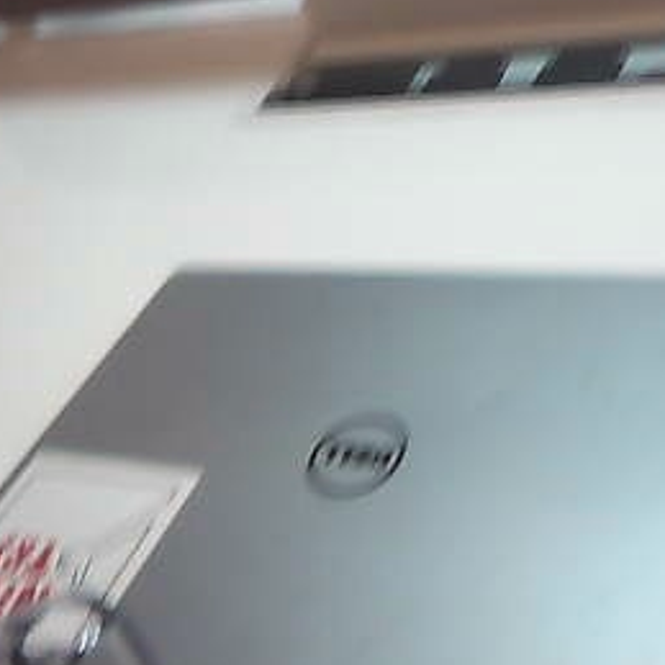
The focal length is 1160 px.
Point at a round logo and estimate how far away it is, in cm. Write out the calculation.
Position in the image: (358, 450)
Opposite edges: (320, 491), (393, 419)
Size in pixels = sqrt((393 - 320)^2 + (491 - 419)^2) = 103 px
Actual size: about 4.1 cm
Distance from the camera = focal length * actual size / size in pixels = 1160 * 4.1 / 103 = 46.2 cm
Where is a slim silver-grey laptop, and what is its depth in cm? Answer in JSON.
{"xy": [478, 532], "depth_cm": 40.3}
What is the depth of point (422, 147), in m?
0.661
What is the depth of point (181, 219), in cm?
68.1
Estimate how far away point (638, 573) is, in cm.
37.1
